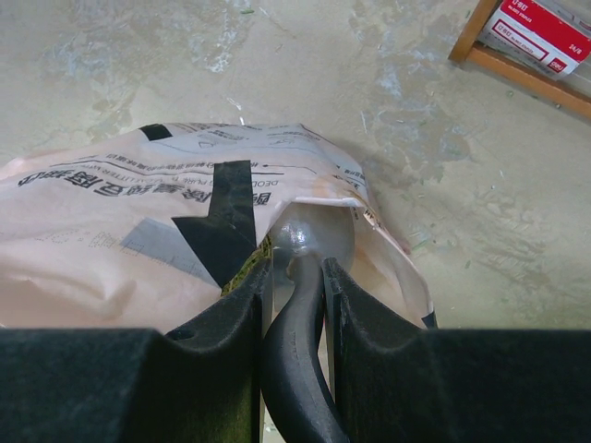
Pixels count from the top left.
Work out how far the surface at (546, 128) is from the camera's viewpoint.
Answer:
around 29.0 centimetres
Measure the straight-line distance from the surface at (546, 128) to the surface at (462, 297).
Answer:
around 15.6 centimetres
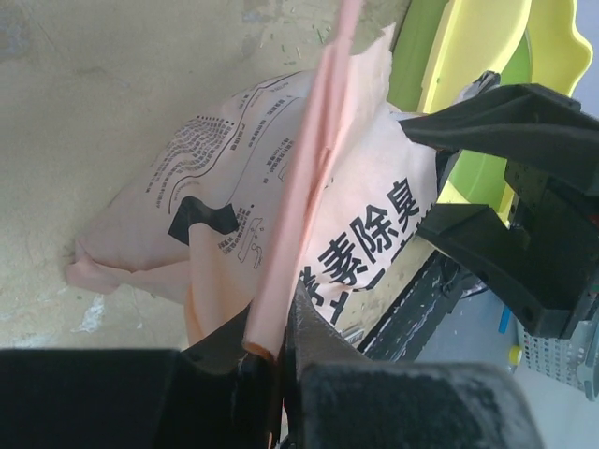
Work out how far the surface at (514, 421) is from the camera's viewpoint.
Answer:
around 3.2 centimetres
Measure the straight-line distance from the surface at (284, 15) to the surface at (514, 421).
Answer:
around 36.6 centimetres
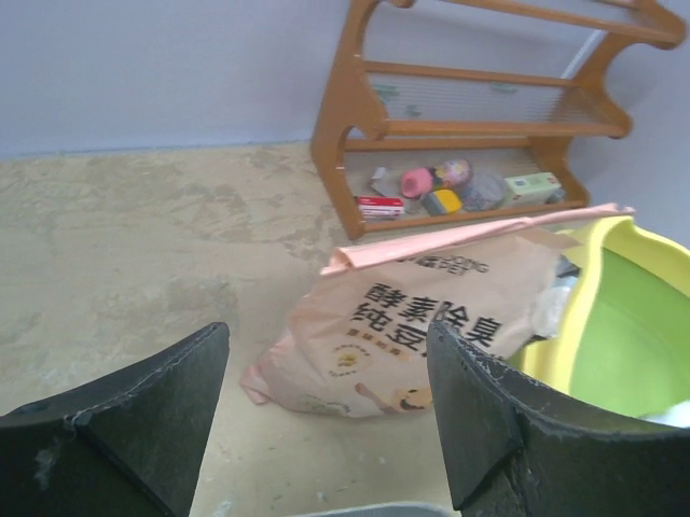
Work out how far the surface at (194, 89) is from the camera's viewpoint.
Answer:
around 54.8 centimetres
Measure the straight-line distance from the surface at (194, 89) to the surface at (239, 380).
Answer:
around 38.0 centimetres
